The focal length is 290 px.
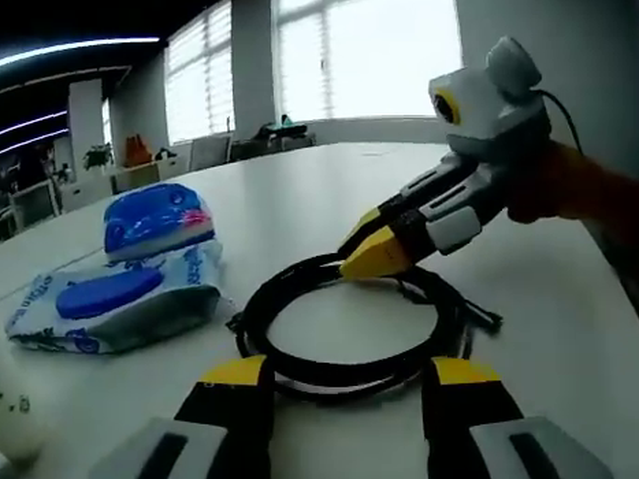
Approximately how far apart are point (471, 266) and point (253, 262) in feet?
0.661

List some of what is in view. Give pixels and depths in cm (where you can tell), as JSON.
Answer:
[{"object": "white round table", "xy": [558, 342], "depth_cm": 12.4}, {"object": "wipes pack", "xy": [114, 299], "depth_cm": 16.8}, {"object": "black cable coil", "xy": [349, 322]}, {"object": "orange sleeve", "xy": [634, 212]}, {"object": "blue tissue pack", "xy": [158, 219], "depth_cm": 31.5}]

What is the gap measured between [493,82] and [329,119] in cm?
277.3

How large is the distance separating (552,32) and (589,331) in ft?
8.074

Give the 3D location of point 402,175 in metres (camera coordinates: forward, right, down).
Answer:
(0.605, 0.182, -0.139)

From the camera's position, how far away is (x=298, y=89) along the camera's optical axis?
9.139ft

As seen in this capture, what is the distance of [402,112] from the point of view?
2270 millimetres

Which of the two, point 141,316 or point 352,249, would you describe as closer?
point 141,316

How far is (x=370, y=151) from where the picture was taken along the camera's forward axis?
1.086m

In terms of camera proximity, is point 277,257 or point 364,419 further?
point 277,257

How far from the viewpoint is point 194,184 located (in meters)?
0.716

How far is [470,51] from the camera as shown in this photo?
1672 mm

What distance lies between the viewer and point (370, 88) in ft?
7.737

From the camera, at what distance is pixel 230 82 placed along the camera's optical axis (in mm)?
3224

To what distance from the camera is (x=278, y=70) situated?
2825mm

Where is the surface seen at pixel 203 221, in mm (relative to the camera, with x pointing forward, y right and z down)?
(337, -145, -21)

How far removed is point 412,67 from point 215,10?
3077 mm

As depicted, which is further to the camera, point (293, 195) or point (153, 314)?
point (293, 195)
